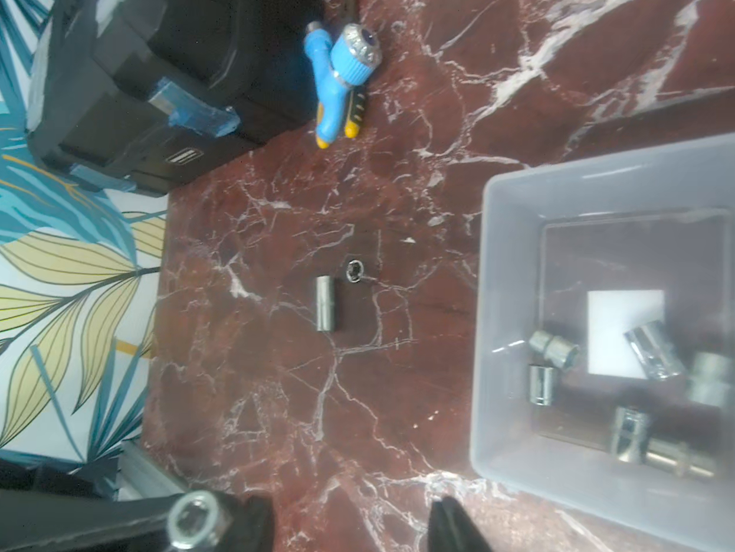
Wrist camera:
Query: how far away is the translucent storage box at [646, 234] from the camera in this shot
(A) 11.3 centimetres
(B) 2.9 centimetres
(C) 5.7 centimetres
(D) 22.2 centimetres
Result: D
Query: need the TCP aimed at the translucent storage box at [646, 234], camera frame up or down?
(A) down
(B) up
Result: B
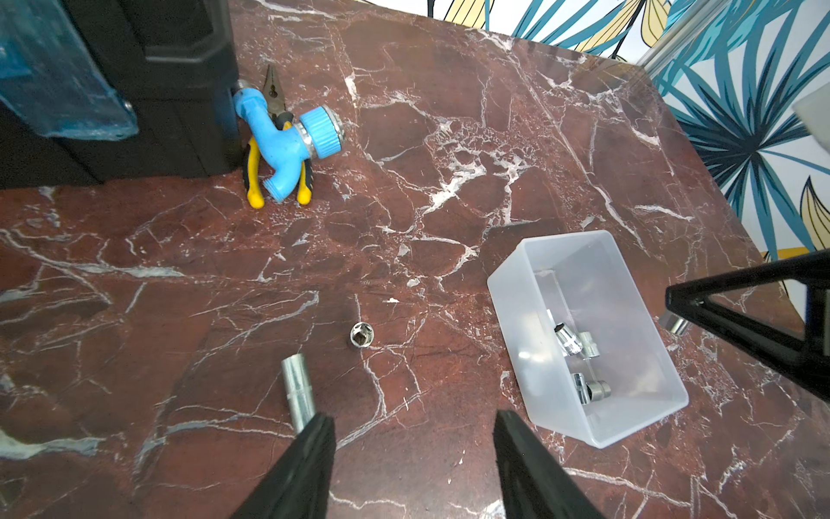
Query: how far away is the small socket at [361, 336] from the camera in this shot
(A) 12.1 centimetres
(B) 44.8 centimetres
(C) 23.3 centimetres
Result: C
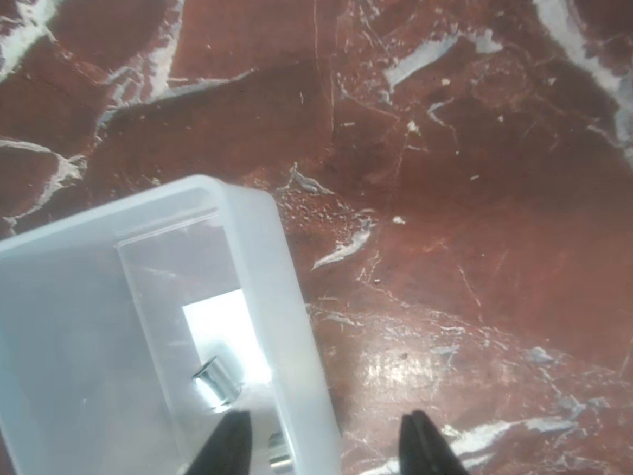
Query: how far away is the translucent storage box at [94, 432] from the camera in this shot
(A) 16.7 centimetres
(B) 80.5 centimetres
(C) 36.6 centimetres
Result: A
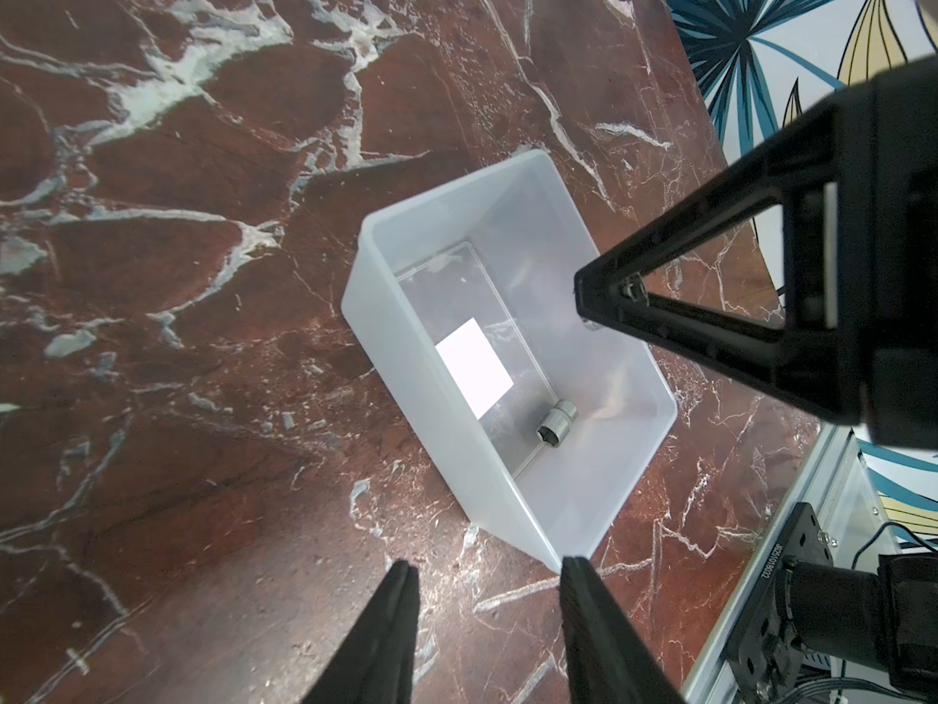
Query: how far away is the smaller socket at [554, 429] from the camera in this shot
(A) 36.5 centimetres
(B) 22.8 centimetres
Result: B
